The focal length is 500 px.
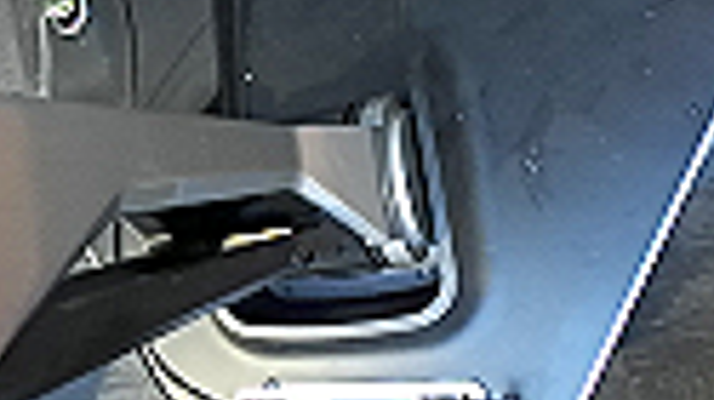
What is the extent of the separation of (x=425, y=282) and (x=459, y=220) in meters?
0.067

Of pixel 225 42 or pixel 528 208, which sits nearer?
pixel 528 208

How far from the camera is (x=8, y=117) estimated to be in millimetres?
120

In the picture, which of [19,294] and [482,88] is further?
[482,88]

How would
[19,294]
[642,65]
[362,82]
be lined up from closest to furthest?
1. [19,294]
2. [642,65]
3. [362,82]

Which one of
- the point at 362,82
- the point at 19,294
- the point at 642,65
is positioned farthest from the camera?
the point at 362,82

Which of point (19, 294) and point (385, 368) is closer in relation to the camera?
point (19, 294)

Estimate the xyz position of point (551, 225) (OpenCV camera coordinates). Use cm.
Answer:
(14.2, 1.9, 36.3)

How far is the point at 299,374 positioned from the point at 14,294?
337 mm

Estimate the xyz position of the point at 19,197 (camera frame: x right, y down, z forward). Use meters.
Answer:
(-0.082, -0.001, 0.122)

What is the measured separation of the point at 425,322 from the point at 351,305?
0.083 meters

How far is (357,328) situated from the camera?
1.280ft

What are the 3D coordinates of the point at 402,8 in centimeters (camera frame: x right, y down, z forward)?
(4.1, -17.0, 44.1)

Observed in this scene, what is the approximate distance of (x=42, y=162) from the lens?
0.127 meters

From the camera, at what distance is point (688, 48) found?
338 millimetres

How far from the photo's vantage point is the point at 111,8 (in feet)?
1.718

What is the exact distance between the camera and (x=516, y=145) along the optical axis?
0.374 m

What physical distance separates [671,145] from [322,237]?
0.249 meters

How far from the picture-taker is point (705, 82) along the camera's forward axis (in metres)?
0.334

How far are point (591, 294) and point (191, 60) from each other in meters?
0.409

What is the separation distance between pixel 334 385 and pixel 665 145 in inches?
12.28

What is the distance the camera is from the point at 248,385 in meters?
0.449

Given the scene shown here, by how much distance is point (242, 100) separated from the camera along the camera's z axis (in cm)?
48.8
